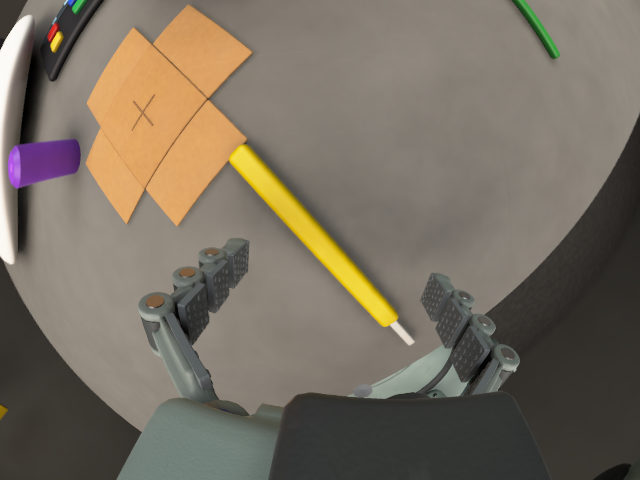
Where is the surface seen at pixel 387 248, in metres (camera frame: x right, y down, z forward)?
(0.053, 0.007, 0.185)

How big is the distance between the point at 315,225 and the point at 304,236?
0.011 meters

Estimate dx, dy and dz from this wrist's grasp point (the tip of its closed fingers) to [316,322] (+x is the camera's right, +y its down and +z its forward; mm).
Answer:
(-16, 55, 65)

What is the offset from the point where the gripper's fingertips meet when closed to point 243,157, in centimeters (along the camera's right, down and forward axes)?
(-6.5, -7.8, 0.7)

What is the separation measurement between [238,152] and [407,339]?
0.215m

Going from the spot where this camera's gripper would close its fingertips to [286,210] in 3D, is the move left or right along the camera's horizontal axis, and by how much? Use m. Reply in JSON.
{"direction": "left", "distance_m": 0.036}

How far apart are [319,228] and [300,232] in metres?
0.014

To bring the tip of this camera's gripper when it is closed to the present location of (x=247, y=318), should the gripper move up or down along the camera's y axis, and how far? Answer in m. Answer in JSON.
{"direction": "down", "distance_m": 0.055}

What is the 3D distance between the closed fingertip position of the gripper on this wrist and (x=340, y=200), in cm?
5.7

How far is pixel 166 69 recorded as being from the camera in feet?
0.456

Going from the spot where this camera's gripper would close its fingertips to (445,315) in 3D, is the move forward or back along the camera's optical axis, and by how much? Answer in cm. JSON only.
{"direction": "back", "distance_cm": 3.2}

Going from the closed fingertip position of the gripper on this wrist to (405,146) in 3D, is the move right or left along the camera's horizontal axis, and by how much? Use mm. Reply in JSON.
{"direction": "right", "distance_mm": 50}

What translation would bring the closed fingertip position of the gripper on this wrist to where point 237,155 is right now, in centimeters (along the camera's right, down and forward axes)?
(-7.0, -7.9, 0.6)

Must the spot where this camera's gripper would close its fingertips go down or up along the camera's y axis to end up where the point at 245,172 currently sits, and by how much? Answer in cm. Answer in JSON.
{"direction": "up", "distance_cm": 6.8}

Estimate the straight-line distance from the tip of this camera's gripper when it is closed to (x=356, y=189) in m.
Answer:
0.064

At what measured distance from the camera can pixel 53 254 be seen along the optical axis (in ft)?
0.724

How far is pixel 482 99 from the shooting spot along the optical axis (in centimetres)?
13.9

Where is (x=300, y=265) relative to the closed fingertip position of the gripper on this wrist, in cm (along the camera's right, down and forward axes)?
(-2.8, 0.0, 4.7)

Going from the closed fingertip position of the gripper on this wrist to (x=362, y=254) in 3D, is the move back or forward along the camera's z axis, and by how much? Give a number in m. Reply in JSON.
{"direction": "forward", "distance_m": 0.041}

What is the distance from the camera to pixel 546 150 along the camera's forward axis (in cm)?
14.4
